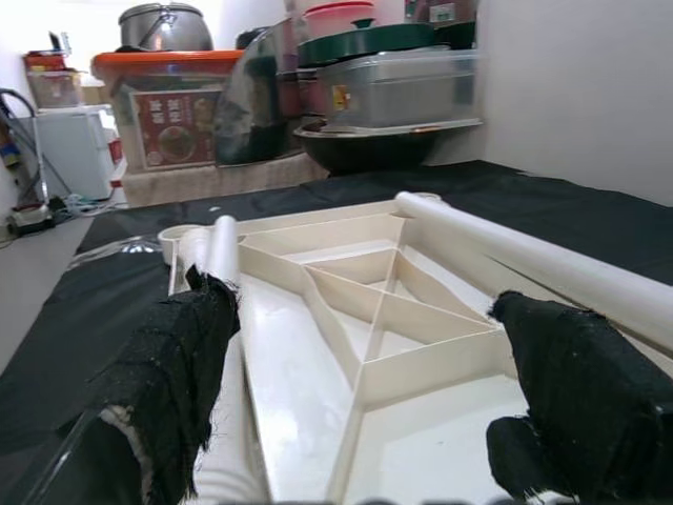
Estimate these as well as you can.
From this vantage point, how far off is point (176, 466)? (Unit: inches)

It's 2.8 in away.

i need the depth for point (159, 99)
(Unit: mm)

Around 1062 mm.

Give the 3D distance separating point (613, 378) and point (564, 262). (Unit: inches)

approx 11.7 in

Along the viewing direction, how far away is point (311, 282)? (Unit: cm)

Maybe 40.0 cm.

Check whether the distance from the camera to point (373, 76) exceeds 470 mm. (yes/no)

yes

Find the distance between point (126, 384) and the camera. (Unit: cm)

6.3 cm from the camera.

